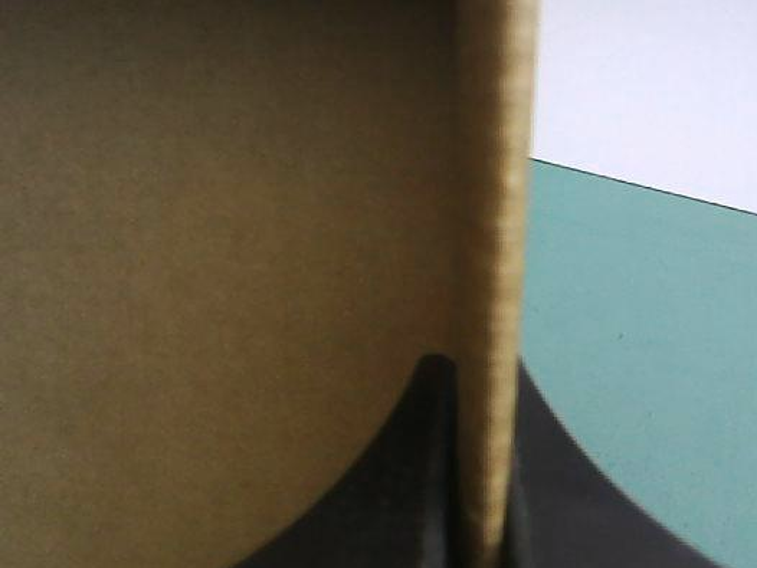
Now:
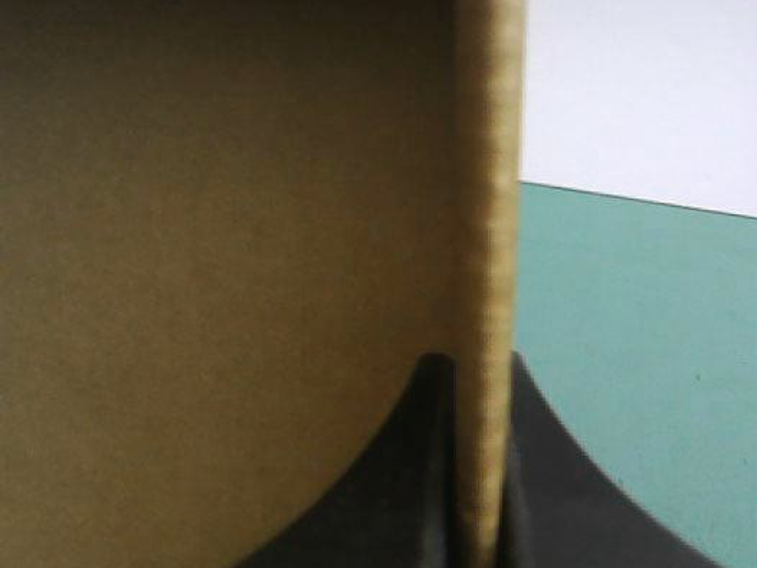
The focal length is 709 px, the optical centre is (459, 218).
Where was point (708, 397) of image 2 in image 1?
[620, 354]
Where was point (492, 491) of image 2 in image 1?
moved
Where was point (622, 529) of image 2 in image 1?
on the gripper
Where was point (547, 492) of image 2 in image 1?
on the gripper
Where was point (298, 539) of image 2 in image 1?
on the gripper
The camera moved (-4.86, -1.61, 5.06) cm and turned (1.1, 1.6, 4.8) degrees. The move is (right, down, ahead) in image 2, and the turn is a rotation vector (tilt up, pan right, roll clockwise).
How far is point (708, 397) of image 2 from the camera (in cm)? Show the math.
Match in image 1: (620, 354)
Lens distortion: small
Corrected for the turn = (620, 354) rotated by (-1.1, -1.6, -4.8) degrees = (611, 354)
Parallax in x = 611 - 708 = -97 px
Pixels from centre = 611 - 459 = 152 px
Depth = (focal length · move right - pixels from centre · move ahead) / parallax = (709 · (-4.86) - 152 · 5.06) / (-97) = (-3445.74 - 769.12) / (-97) = -4214.86 / (-97) = 43.5 cm
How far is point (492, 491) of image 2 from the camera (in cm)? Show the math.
Match in image 1: it moved, so can't triangulate
Estimated depth ≈ 8.3 cm
